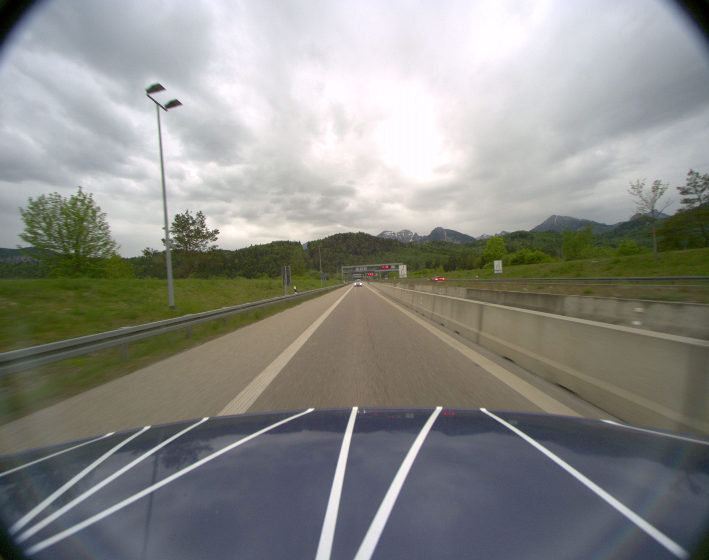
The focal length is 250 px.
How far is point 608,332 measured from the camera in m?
6.33

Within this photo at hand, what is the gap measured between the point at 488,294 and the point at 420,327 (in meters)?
6.17

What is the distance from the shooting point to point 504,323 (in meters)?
4.59

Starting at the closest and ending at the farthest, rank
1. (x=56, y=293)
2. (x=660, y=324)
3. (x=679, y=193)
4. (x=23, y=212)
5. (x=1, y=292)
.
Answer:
(x=660, y=324)
(x=1, y=292)
(x=56, y=293)
(x=23, y=212)
(x=679, y=193)

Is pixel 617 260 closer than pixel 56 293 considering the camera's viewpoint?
No

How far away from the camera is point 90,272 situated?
16.5m

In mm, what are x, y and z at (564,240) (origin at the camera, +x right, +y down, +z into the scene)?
(33247, -6720, 39710)

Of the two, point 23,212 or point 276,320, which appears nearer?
point 276,320

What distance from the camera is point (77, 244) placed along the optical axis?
55.3 ft

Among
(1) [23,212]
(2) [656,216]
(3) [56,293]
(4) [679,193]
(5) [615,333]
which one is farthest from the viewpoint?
(4) [679,193]

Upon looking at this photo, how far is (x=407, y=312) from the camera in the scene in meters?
12.1

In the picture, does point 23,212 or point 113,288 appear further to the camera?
point 23,212

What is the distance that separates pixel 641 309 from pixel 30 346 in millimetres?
15166

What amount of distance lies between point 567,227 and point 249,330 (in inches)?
1915

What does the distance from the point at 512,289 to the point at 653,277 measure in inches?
746

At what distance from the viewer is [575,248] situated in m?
38.6

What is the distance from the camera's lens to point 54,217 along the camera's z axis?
52.0 ft

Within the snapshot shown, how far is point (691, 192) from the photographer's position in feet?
81.2

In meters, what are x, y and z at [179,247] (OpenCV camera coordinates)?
(-16.13, -3.20, 22.83)

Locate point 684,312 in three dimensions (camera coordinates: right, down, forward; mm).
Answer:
(6594, 585, 4995)

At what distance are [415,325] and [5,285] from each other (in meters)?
16.0

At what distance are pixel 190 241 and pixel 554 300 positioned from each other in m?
26.9

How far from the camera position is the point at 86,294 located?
36.5 feet
